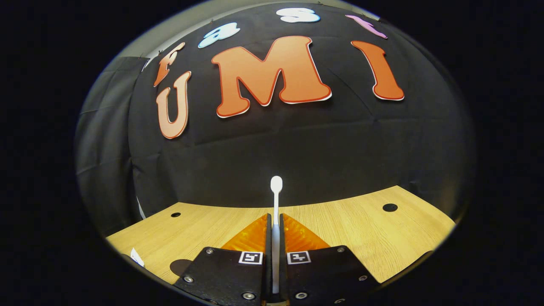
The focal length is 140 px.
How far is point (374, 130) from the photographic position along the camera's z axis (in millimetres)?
323

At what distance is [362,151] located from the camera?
35.1 centimetres

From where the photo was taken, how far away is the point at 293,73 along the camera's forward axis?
0.31 meters

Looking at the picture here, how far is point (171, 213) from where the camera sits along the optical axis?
452 millimetres

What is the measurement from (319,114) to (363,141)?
165 millimetres

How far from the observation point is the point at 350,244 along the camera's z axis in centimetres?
20.7

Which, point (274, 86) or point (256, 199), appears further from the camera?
point (256, 199)

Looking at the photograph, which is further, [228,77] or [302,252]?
[228,77]

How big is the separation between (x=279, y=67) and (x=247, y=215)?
0.56 metres

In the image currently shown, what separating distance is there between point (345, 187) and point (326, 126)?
0.24 meters

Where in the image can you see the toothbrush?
[276, 204]

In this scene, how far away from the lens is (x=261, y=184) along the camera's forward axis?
44.6 centimetres

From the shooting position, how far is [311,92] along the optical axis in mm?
326

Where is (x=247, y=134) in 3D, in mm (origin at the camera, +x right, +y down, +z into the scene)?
(-79, -76, 398)

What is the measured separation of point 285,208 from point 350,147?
1.056 feet

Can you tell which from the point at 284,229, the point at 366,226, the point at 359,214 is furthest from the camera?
the point at 359,214

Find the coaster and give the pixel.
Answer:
(182, 266)

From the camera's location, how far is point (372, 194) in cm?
38.4

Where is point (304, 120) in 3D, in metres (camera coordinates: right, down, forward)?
(0.085, -0.114, 0.357)
